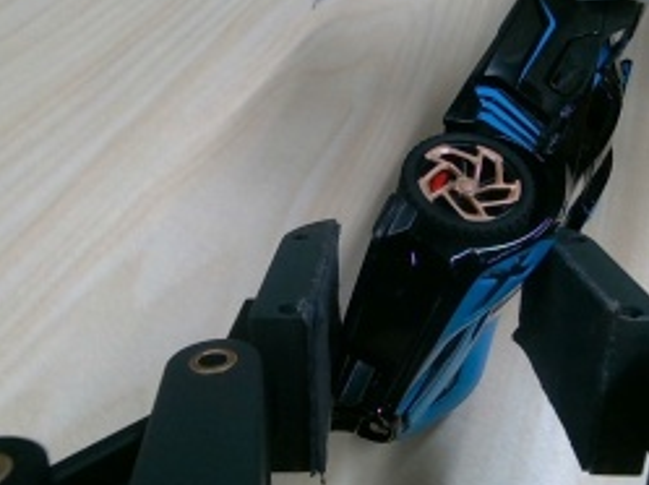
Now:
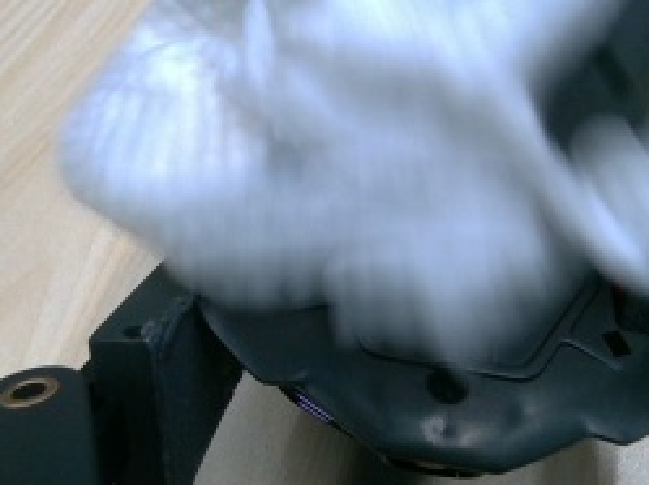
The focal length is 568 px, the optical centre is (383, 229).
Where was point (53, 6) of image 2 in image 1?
[223, 20]
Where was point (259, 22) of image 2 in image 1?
moved
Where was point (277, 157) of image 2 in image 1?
moved
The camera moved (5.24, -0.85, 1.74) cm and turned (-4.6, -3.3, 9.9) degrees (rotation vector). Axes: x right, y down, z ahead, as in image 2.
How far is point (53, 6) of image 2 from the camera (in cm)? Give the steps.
Match in image 1: (223, 20)
Lens distortion: small
Corrected for the turn = (223, 20) rotated by (4.6, 3.3, -9.9) degrees = (215, -1)
Parallax in x = 215 − 53 = 162 px
Pixels from centre = 215 − 383 = -168 px
Depth = (focal length × move right − pixels from centre × move ahead) ÷ parallax = (568 × 5.24 − (-168) × 1.74) ÷ 162 = (2976.32 − (-292.32)) ÷ 162 = 3268.64 ÷ 162 = 20.2 cm
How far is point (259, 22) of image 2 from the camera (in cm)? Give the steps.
Match in image 1: it moved, so can't triangulate
Depth ≈ 7.4 cm
